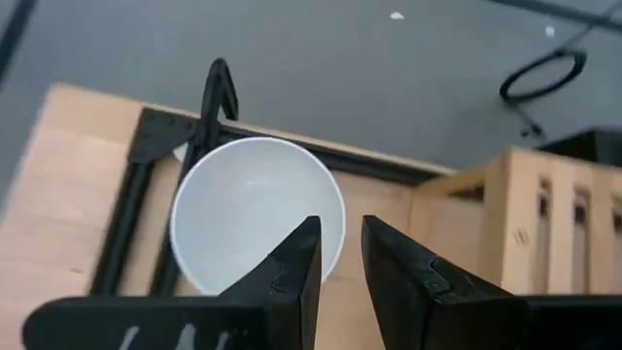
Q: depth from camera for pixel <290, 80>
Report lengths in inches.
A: 50.4 in
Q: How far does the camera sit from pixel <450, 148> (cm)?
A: 126.2 cm
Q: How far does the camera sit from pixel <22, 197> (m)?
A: 0.334 m
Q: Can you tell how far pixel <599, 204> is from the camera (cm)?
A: 20.5 cm
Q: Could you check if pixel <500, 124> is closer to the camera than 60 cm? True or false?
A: False
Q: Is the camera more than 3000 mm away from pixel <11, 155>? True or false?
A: False
